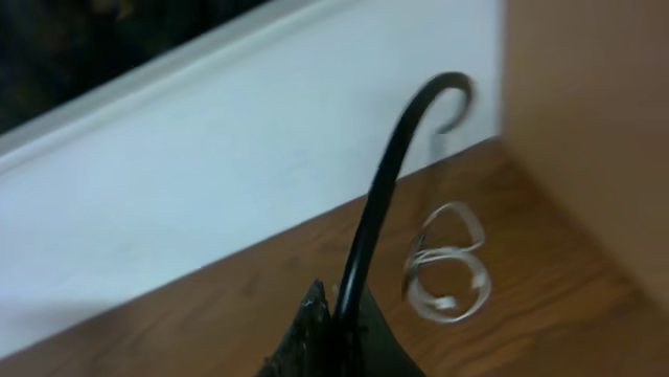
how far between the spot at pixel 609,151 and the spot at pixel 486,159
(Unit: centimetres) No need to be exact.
25 centimetres
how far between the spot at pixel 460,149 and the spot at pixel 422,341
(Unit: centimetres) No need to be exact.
36 centimetres
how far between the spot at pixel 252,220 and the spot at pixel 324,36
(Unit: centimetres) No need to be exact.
36 centimetres
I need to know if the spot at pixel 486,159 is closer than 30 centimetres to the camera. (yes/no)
no
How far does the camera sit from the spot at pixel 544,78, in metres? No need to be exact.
0.46 metres
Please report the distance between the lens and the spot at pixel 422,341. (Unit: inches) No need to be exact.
20 inches
